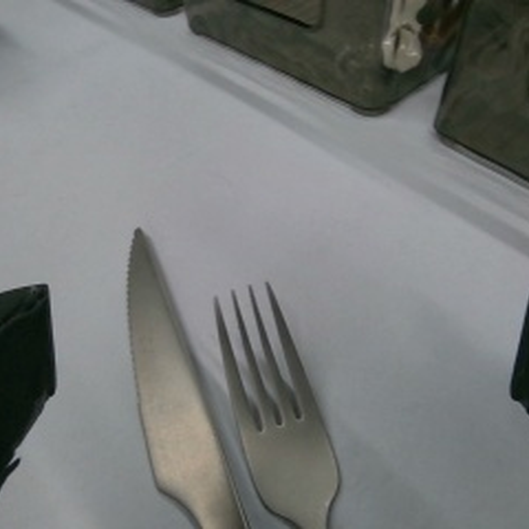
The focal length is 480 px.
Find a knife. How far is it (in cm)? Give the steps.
Position in the image: (184, 446)
Edge pixels: (140, 396), (196, 377)
Apparent size = sqrt((196 - 140)^2 + (396 - 377)^2) = 59 px
Actual size ≈ 1.8 cm
Distance = focal length * actual size / apparent size = 480 * 1.8 / 59 = 14.6 cm
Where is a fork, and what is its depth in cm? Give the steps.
Position in the image: (283, 433)
Edge pixels: (239, 422), (314, 398)
Apparent size = sqrt((314 - 239)^2 + (422 - 398)^2) = 79 px
Actual size ≈ 2.3 cm
Distance = focal length * actual size / apparent size = 480 * 2.3 / 79 = 14.0 cm
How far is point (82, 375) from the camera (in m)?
0.154
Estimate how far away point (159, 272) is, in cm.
17.8
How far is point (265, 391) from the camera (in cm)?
14.4
